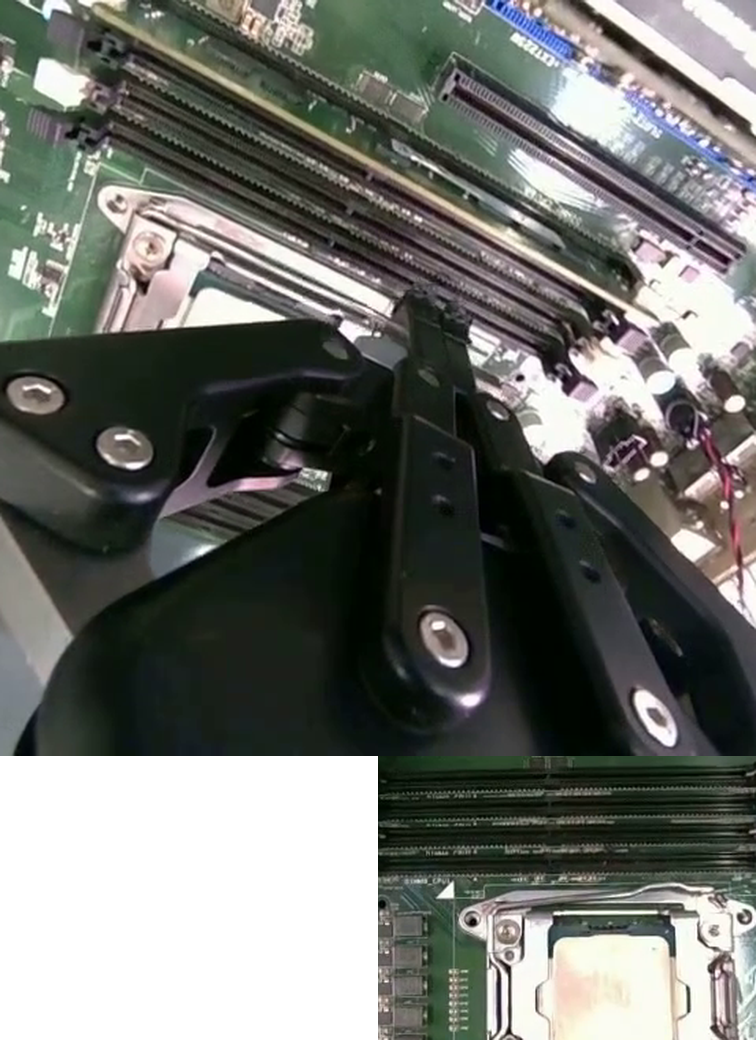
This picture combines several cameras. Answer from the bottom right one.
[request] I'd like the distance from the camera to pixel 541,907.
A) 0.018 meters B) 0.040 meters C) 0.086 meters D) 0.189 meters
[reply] D)
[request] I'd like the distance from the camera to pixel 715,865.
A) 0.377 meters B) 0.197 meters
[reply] B)
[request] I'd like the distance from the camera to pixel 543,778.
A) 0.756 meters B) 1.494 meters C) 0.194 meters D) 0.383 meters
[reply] C)
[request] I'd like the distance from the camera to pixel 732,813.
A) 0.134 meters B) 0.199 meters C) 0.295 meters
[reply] B)
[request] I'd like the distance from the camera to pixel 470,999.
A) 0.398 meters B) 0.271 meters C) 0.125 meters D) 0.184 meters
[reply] D)
